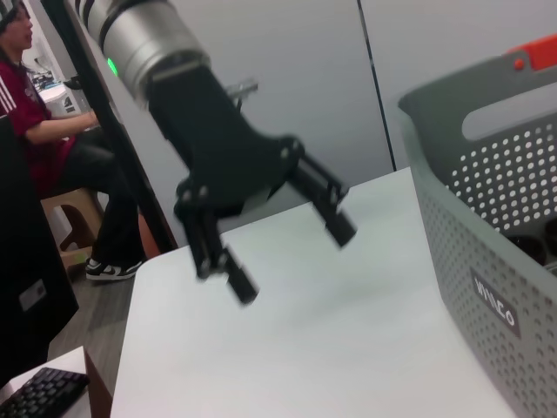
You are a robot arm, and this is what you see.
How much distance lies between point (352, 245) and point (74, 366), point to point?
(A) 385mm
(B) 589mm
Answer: B
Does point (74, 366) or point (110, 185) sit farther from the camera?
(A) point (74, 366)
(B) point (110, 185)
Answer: B
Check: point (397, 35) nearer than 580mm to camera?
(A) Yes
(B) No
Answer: B
